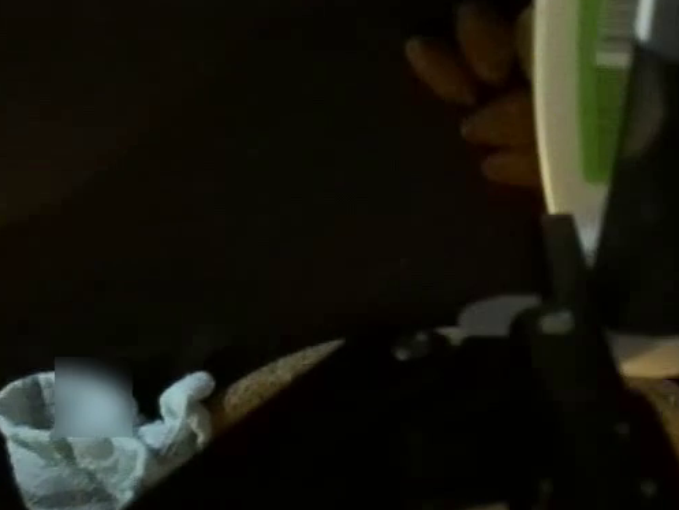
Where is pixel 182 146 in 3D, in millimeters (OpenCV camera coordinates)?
(-33, -23, 215)

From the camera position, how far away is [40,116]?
217 mm

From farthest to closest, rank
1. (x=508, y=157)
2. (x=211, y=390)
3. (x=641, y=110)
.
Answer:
1. (x=211, y=390)
2. (x=508, y=157)
3. (x=641, y=110)

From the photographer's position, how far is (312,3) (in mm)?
189

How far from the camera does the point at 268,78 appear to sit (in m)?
0.20

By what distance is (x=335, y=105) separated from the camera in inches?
7.93

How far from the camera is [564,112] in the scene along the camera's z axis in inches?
6.18

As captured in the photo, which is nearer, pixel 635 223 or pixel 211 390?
pixel 635 223

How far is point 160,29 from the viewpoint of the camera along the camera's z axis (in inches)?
7.82

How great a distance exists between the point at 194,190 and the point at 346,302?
0.04 metres

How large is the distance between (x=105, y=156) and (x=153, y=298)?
1.55 inches

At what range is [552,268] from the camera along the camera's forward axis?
14.7 cm

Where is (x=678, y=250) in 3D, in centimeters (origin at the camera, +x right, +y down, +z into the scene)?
(4.8, 0.0, 13.7)

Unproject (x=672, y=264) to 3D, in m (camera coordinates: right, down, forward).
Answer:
(0.048, 0.001, 0.139)

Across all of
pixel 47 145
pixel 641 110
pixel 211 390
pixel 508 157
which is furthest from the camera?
pixel 211 390

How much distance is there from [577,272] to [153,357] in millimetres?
138

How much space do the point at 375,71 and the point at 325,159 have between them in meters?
0.02

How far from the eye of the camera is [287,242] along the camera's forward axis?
0.740ft

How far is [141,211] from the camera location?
22.8cm

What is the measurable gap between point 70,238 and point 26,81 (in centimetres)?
4.0

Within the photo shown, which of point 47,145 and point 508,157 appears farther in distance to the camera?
point 47,145

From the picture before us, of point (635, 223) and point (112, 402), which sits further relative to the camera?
point (112, 402)

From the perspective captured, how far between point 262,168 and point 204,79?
0.075 ft
